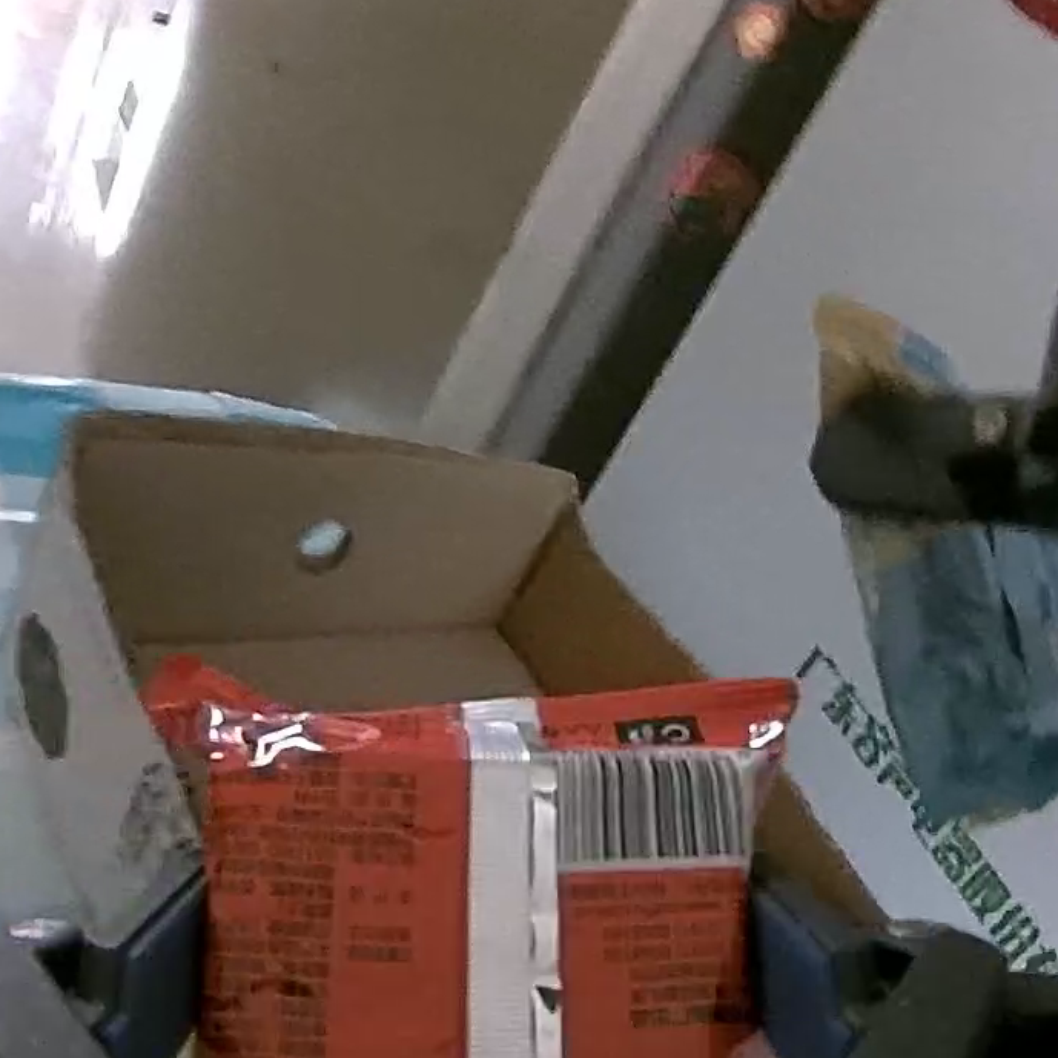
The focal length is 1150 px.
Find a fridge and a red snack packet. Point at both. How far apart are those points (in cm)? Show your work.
Fridge: pixel (398, 66), depth ≈ 51.9 cm
Red snack packet: pixel (475, 932), depth ≈ 11.9 cm
Offset across the image ≈ 30.3 cm
Depth offset = 51.9 - 11.9 = 40.0 cm
Straight-line distance = √(offset across the image² + depth offset²) = √(30.3² + 40.0²) = 50.2 cm
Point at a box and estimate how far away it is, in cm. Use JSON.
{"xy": [329, 565], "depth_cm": 35.4}
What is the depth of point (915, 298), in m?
0.38
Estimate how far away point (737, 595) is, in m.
0.45
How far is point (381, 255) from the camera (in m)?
0.53
